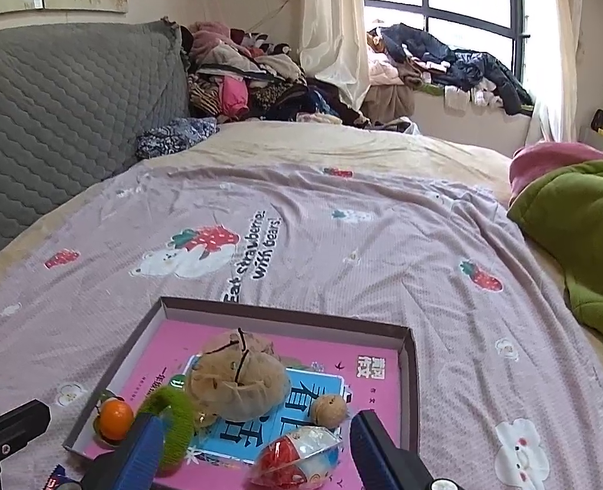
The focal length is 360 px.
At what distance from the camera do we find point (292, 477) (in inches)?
8.58

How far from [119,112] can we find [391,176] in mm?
929

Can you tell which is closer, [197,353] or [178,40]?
[197,353]

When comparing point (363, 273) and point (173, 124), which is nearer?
point (363, 273)

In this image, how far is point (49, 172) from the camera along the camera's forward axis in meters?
0.813

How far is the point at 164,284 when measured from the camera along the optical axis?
0.481 m

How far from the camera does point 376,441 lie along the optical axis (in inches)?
3.58

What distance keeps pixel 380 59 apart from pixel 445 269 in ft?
7.624

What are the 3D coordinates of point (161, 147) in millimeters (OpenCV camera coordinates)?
(-481, -365, 1194)

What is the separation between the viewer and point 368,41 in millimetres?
2408

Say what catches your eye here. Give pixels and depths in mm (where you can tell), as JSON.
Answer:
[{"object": "beige mesh pouch", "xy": [237, 381]}, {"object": "green fuzzy ring", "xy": [177, 422]}, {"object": "walnut", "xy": [330, 410], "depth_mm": 286}, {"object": "red-white wrapped egg", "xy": [296, 461], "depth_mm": 221}]

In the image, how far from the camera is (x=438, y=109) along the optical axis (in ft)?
8.020

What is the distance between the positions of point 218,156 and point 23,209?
23.64 inches

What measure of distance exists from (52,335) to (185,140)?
99.3 centimetres

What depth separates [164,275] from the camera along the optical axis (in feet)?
1.635

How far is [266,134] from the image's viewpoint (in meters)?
1.382

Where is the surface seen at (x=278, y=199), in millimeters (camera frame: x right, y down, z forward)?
(-45, -93, 729)

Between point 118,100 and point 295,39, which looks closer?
point 118,100
